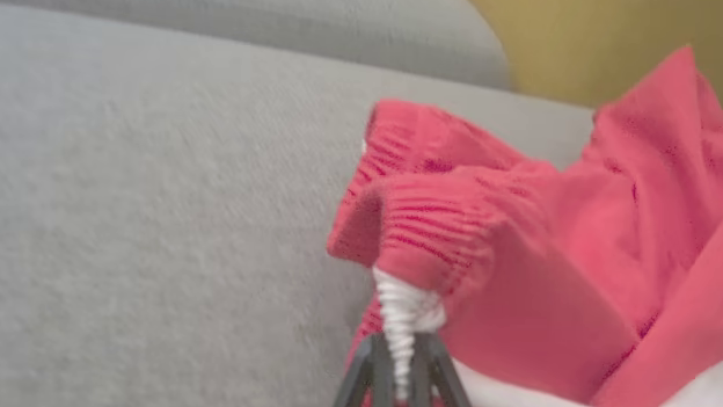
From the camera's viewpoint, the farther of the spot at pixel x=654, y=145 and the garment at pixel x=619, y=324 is the spot at pixel x=654, y=145.
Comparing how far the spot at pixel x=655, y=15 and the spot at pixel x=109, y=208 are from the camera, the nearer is the spot at pixel x=109, y=208.
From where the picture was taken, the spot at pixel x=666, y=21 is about 57.9 cm away.
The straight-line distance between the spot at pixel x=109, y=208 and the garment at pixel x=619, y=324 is 15.5 cm.
